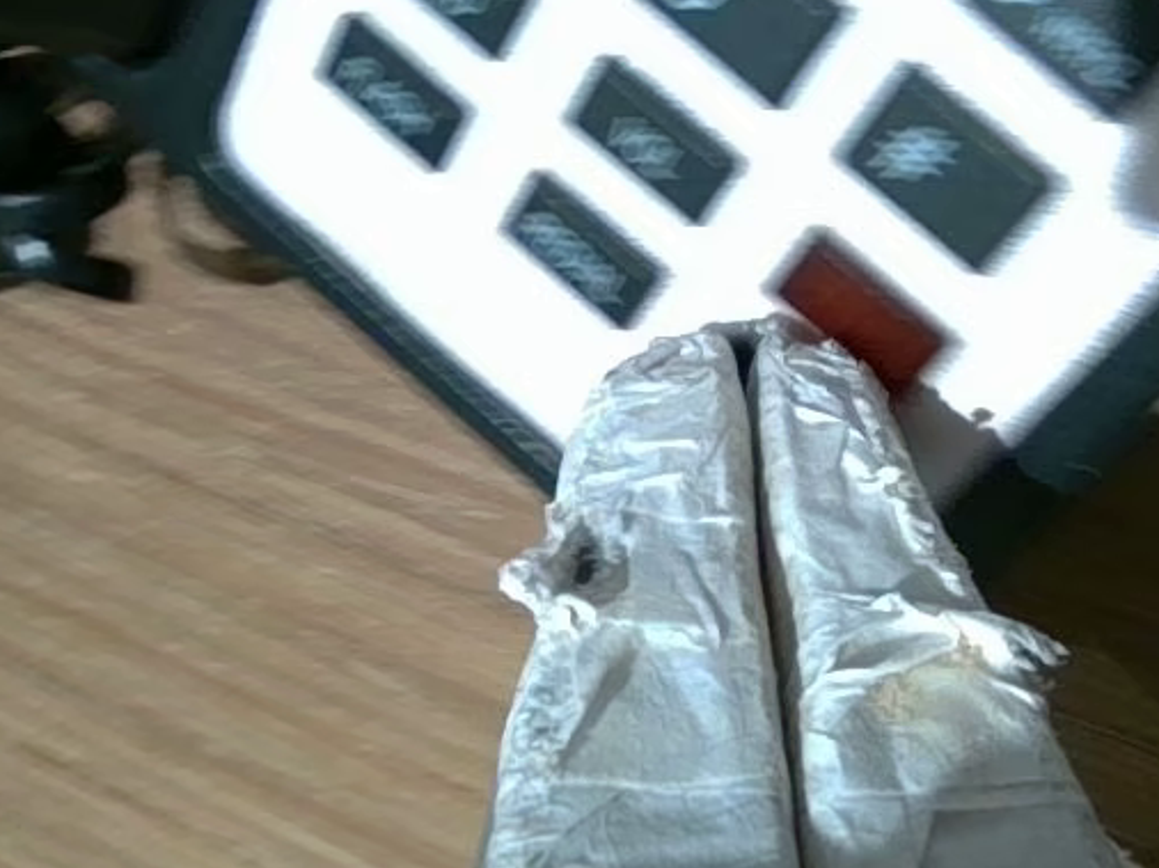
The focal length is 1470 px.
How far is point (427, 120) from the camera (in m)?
0.129
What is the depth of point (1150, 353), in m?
0.109
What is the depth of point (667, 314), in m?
0.126
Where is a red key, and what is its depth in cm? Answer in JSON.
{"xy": [846, 301], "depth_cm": 11.8}
